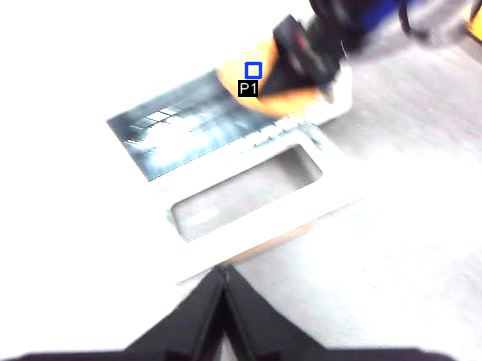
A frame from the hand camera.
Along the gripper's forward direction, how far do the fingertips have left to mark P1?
about 34.4 cm
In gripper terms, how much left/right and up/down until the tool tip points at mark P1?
right by 3.3 cm, up by 5.9 cm
